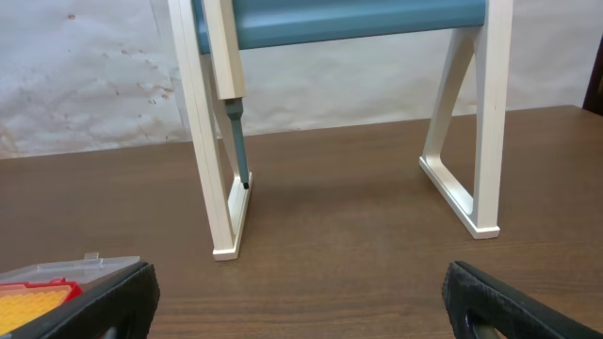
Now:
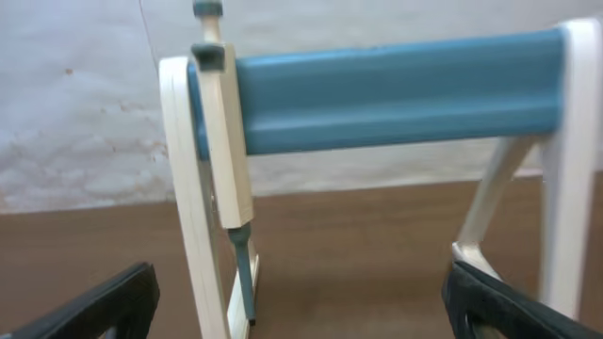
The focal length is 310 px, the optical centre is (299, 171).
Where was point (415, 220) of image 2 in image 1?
[392, 146]
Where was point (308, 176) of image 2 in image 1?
[297, 116]
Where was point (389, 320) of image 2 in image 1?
[364, 211]
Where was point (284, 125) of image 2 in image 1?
[268, 23]
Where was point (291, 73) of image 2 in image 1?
out of view
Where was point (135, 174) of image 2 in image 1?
[137, 117]
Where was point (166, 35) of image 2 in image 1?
out of view
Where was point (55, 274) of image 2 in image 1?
[72, 196]
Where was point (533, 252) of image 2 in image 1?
hidden
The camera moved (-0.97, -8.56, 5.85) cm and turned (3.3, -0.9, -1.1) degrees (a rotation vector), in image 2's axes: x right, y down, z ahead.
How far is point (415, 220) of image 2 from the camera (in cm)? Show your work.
In image 1: (392, 146)
Lens distortion: small
Corrected for the turn = (392, 146) rotated by (-3.3, 0.9, 1.1) degrees = (397, 166)
Shift in y = 166 − 220 = -54 px
Pixels from centre = 166 − 171 = -5 px
Depth = (focal length × move down − pixels from centre × move ahead) ÷ shift = (310 × (-8.56) − (-5) × 5.85) ÷ (-54) = (-2653.6 − (-29.25)) ÷ (-54) = -2624.35 ÷ (-54) = 48.6 cm
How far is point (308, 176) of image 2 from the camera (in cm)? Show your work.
In image 1: (297, 116)
Lens distortion: small
Corrected for the turn = (297, 116) rotated by (-3.3, 0.9, 1.1) degrees = (303, 134)
Shift in y = 134 − 176 = -42 px
Pixels from centre = 134 − 171 = -37 px
Depth = (focal length × move down − pixels from centre × move ahead) ÷ shift = (310 × (-8.56) − (-37) × 5.85) ÷ (-42) = (-2653.6 − (-216.45)) ÷ (-42) = -2437.15 ÷ (-42) = 58.0 cm
